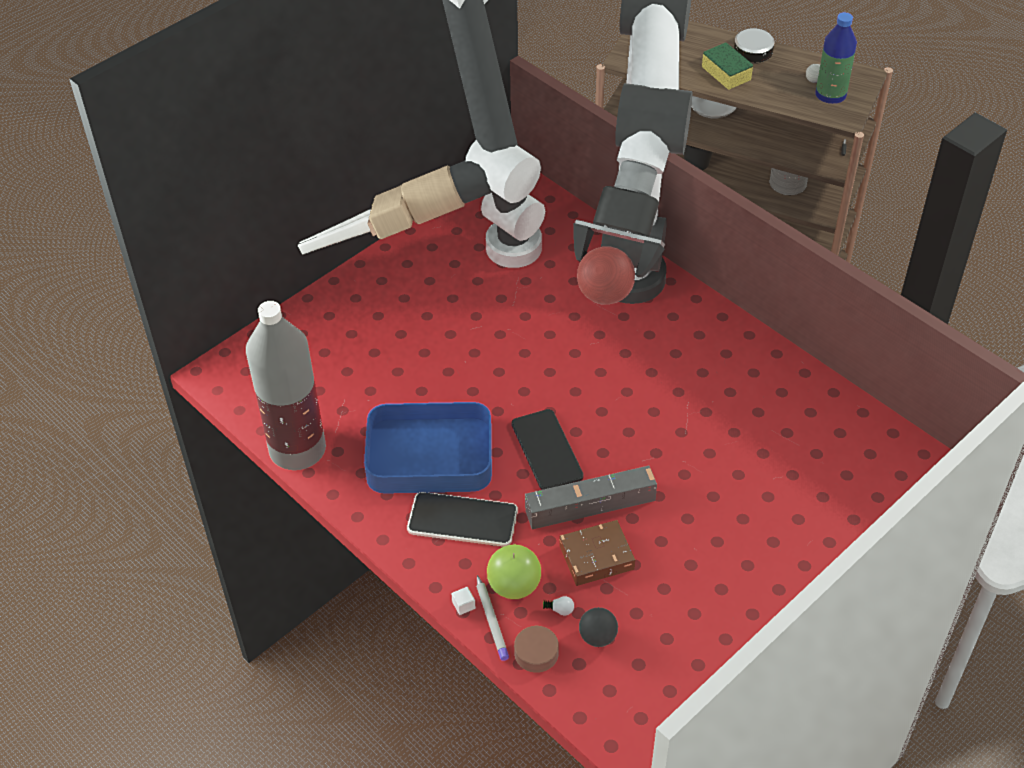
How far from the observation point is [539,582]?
2.13m

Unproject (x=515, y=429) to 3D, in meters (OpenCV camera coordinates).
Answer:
(0.005, 0.070, 2.306)

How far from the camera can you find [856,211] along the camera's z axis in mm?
3512

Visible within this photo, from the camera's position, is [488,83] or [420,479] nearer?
[488,83]

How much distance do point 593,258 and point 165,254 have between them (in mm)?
655

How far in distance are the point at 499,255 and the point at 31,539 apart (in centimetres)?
140.6

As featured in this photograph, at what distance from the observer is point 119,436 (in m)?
3.48

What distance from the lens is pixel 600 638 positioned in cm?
202.9

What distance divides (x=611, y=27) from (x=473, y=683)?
2.23 m

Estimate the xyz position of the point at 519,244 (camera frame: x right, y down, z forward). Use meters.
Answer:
(0.013, -0.236, 2.529)

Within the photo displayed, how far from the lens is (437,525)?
2191 millimetres

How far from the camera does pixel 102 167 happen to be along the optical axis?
6.735 ft

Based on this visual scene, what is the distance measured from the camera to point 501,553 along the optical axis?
6.851ft

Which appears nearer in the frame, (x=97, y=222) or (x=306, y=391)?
(x=306, y=391)

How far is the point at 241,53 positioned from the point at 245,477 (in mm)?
872

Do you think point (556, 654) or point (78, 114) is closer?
point (556, 654)

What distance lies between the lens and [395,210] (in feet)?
6.84
